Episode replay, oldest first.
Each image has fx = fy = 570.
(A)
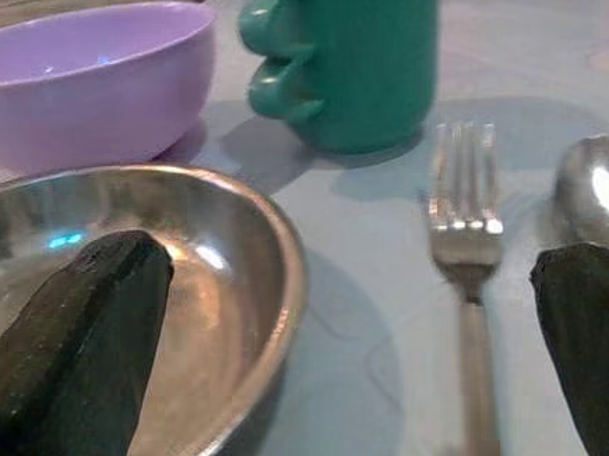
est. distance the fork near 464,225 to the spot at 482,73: 6.9 inches
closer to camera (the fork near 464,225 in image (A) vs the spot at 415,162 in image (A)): the fork near 464,225 in image (A)
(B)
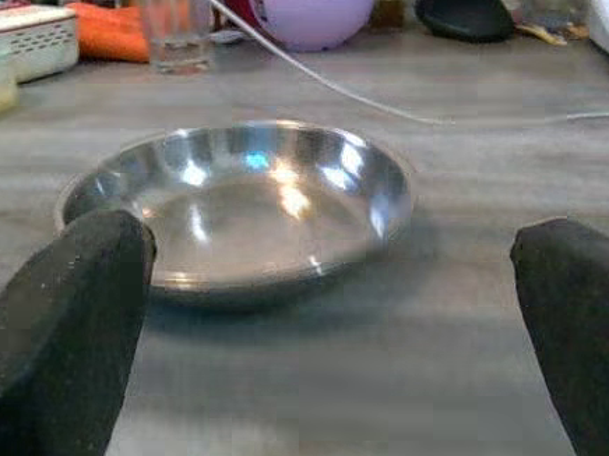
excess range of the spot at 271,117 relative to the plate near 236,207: 4.8 inches
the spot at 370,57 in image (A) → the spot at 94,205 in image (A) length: 4.7 inches
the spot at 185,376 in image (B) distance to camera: 6.6 inches
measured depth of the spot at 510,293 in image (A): 7.1 inches
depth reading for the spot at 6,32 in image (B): 19.7 inches
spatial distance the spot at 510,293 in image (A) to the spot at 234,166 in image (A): 5.6 inches
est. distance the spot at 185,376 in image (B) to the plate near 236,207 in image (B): 4.2 inches
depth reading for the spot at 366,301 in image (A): 7.2 inches
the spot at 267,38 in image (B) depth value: 24.5 inches
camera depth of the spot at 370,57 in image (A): 8.7 inches
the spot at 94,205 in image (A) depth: 8.3 inches
